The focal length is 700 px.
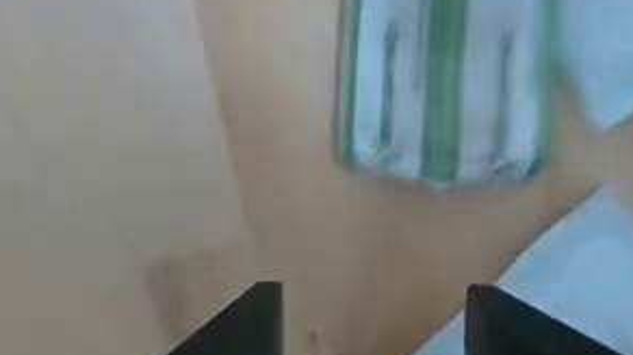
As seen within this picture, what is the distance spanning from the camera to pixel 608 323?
0.151 meters

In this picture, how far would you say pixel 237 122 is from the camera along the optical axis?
0.152m

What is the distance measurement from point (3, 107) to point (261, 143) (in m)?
0.055

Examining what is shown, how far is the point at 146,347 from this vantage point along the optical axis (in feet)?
0.483

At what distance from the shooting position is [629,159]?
152 millimetres

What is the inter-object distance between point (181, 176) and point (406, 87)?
52mm

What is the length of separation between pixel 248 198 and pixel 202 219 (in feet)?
0.035

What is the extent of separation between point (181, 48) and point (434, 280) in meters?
0.075

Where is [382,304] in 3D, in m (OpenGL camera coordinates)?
(0.015, -0.028, -0.154)

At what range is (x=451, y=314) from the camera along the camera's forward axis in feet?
0.510

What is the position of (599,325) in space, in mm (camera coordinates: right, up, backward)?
(61, -32, -151)

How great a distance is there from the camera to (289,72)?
154 millimetres

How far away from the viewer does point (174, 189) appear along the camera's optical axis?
0.149 m

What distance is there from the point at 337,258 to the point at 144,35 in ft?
0.209

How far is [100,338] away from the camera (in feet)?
0.479

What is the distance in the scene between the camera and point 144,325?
147 mm

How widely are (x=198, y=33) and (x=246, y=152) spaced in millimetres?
28

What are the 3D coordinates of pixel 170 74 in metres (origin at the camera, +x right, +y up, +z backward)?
(-0.032, 0.022, -0.151)
